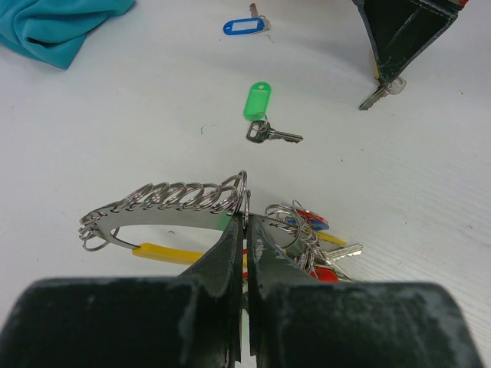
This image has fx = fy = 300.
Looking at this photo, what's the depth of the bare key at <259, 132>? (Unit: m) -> 0.282
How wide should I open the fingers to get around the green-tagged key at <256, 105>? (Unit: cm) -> 2.0
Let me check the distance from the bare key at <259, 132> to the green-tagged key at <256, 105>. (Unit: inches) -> 1.2
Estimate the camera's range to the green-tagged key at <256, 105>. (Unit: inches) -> 11.6
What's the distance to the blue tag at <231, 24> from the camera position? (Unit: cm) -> 35.0
